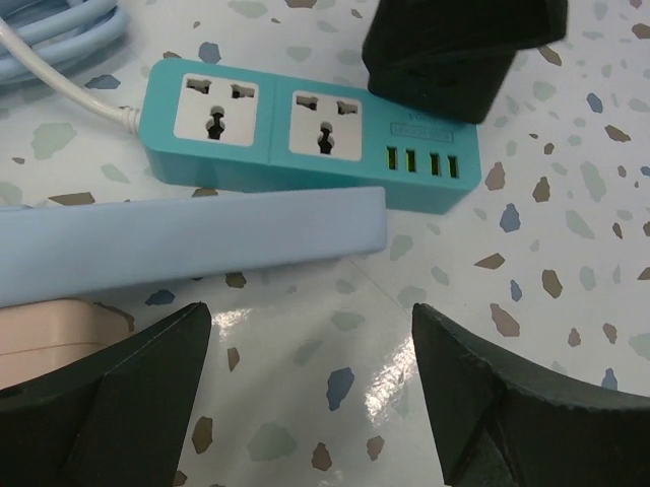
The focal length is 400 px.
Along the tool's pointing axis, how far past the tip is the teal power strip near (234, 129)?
72 millimetres
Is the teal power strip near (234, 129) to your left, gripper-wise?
Yes
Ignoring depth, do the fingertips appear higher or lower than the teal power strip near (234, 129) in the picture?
Lower
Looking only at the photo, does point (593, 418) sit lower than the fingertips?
Yes
